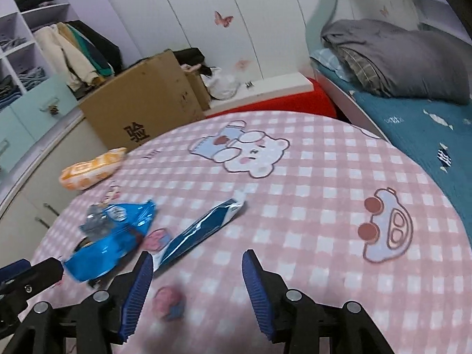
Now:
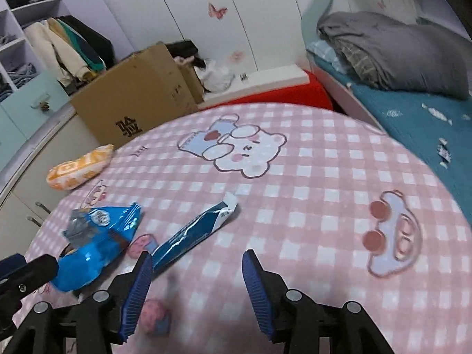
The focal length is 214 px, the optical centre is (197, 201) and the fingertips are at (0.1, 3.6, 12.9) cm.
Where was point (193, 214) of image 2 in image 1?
[205, 210]
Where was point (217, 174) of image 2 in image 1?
[226, 174]
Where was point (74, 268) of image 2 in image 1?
[89, 261]
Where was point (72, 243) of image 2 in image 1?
[89, 236]
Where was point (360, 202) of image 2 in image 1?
[356, 198]
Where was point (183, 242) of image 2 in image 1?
[195, 234]
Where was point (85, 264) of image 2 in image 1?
[101, 257]
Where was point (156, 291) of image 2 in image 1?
[170, 279]
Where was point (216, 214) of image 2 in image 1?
[226, 209]
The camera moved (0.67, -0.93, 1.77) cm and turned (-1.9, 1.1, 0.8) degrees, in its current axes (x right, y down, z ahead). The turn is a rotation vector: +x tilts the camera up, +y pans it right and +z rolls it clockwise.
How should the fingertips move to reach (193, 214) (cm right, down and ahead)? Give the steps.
Match in image 1: (205, 210)
Lens distortion: small
Without the rotation = (205, 210) rotated by (1.9, -1.1, -0.8) degrees = (201, 203)
Parallax in y = 203 − 214 = -11 px
Pixels from centre = 203 − 201 = 2 px
Depth = (focal length × move down − pixels from centre × move ahead) ÷ parallax = (214 × (-0.93) − 2 × 1.77) ÷ (-11) = (-199.02 − 3.54) ÷ (-11) = -202.56 ÷ (-11) = 18.4 cm
Right of the camera = (x − centre x) × depth ÷ focal length = (193 − 197) × 18.4 ÷ 214 = -0.3 cm
Down from the camera = (y − centre y) × depth ÷ focal length = (214 − 201) × 18.4 ÷ 214 = 1.1 cm
From the fingertips = (right, down, depth) − fingertips = (-0.3, 1.1, 18.4) − (0.1, 3.6, 12.9) = (-0.4, -2.5, 5.5) cm
Is that point where the fingertips would close? no
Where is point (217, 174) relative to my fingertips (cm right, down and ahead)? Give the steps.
Match in image 1: (226, 174)
Lens distortion: small
Without the rotation = (226, 174) rotated by (1.9, -1.1, -0.8) degrees = (222, 166)
Parallax in y = 166 − 174 = -8 px, too small to triangulate
Depth by eye ≈ 20.4 cm
Right of the camera = (x − centre x) × depth ÷ focal length = (217 − 197) × 20.4 ÷ 214 = 1.9 cm
Down from the camera = (y − centre y) × depth ÷ focal length = (174 − 201) × 20.4 ÷ 214 = -2.6 cm
From the fingertips = (right, down, depth) − fingertips = (1.9, -2.6, 20.4) − (0.1, 3.6, 12.9) = (1.8, -6.2, 7.5) cm
Is that point where the fingertips would close? no
